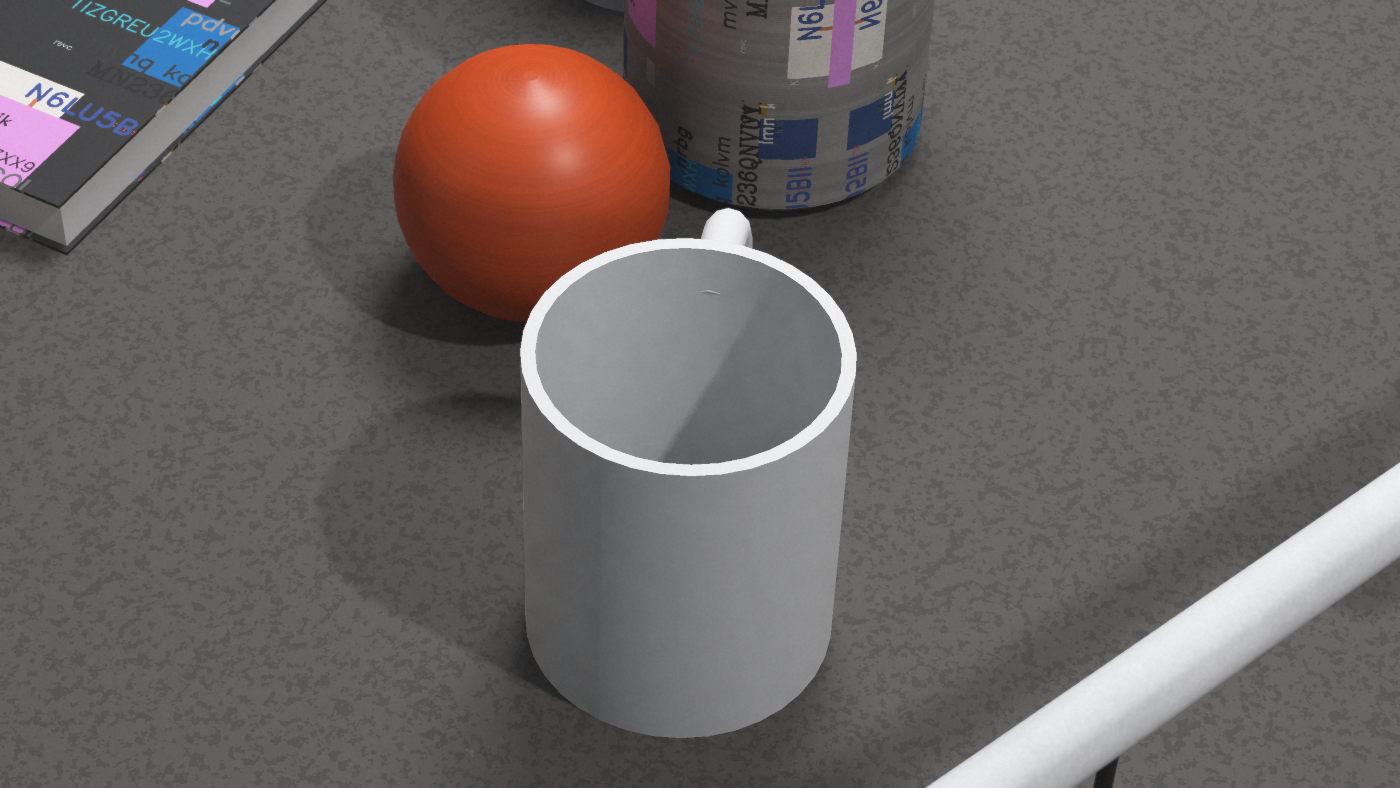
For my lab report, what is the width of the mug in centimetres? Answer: 6.6 cm.
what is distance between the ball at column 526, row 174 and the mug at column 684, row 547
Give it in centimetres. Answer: 12.3 cm.
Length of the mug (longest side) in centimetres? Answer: 10.7 cm.
